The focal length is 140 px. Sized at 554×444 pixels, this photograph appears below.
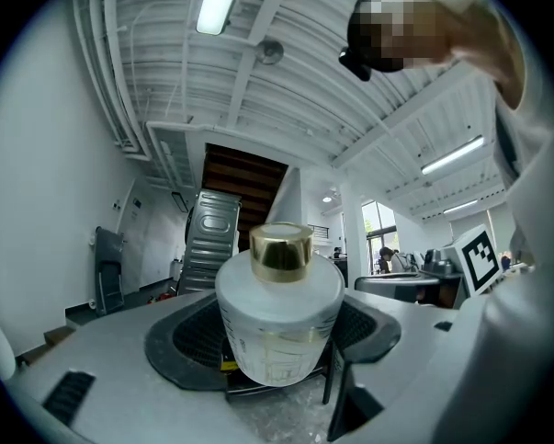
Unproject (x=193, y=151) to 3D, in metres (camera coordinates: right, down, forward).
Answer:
(-1.142, -0.979, 1.607)

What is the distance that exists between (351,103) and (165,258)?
5.438m

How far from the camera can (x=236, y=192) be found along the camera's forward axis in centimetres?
220.2

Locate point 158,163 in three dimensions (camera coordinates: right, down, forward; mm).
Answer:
(-1973, -995, 1781)

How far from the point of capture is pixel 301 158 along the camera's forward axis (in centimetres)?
178.0

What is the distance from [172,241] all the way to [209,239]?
3880 millimetres

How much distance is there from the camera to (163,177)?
2228mm

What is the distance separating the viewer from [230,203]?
1.463 metres

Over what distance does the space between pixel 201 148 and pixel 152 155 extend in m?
0.919

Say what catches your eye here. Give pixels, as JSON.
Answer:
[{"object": "squat frosted white bottle", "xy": [278, 312]}, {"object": "gold cap", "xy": [280, 247]}]

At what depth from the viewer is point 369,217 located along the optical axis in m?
6.461

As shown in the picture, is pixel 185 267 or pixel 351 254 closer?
pixel 185 267

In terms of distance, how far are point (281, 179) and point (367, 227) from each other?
6.396 m

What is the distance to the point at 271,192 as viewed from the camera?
2.425 meters

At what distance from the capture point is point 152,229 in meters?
2.588

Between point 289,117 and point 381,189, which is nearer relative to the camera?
point 289,117

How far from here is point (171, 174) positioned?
202.6 cm
